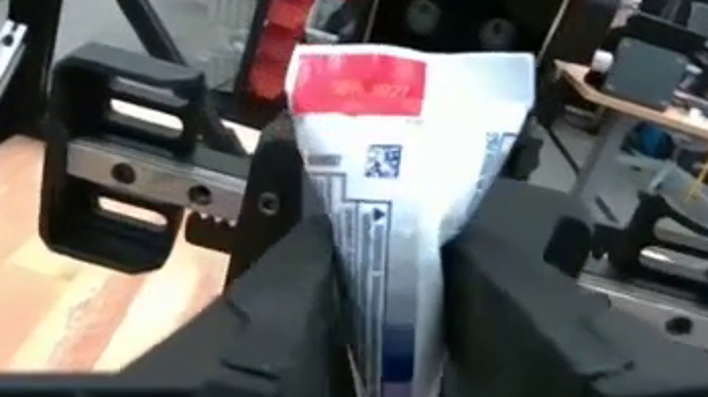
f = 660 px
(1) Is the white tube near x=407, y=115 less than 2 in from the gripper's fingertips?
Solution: Yes
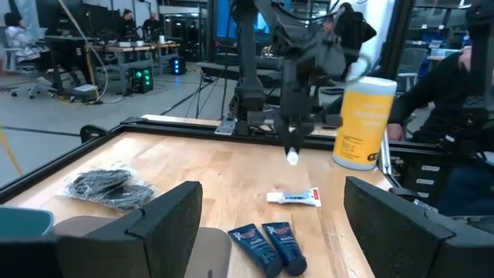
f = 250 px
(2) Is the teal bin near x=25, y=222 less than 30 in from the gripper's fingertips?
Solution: Yes
